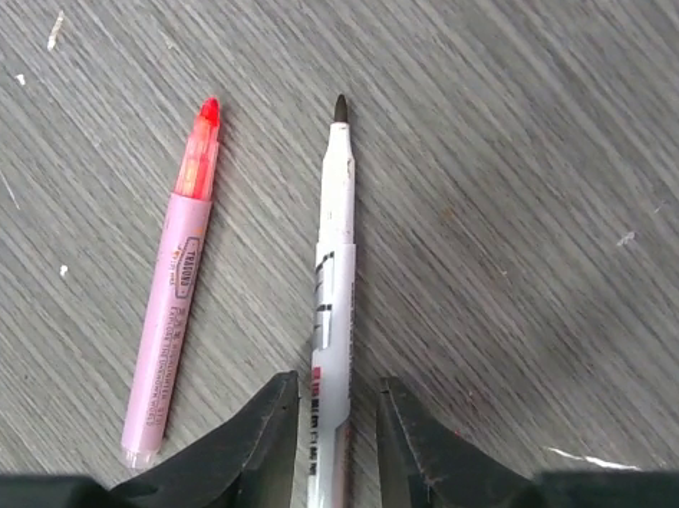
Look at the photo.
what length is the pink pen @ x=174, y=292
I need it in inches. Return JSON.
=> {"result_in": 4.2}
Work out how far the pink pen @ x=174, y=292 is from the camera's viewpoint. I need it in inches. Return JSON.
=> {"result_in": 6.0}
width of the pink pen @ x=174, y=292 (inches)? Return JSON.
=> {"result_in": 0.4}
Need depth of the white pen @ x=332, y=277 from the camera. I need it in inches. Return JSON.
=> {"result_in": 5.6}
